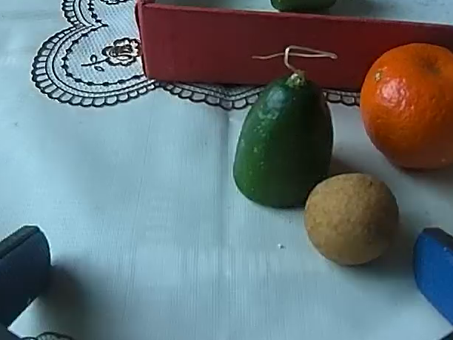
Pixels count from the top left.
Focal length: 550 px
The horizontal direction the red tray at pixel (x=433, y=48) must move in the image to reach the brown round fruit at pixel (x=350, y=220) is left.
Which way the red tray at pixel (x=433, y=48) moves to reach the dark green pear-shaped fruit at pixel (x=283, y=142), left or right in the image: left.
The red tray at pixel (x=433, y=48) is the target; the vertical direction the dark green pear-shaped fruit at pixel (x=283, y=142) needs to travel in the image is up.
